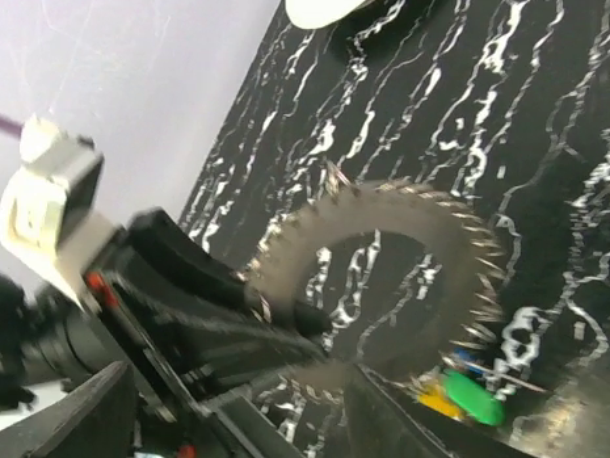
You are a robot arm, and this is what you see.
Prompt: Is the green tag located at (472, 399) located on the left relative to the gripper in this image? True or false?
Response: false

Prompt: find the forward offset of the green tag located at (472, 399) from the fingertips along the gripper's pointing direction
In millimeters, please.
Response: 95 mm

